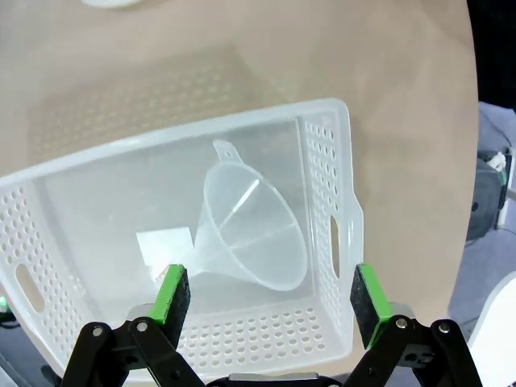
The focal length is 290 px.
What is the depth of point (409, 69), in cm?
21.8
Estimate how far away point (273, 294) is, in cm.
28.6
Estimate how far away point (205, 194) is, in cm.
24.3
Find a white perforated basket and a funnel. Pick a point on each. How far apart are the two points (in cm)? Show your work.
White perforated basket: at (74, 210), depth ≈ 23.9 cm
Funnel: at (250, 241), depth ≈ 26.0 cm
Offset in the image plane ≈ 17.0 cm
Depth offset = 26.0 − 23.9 = 2.1 cm
Distance = √(offset in the image plane² + depth offset²) = √(17.0² + 2.1²) = 17.1 cm
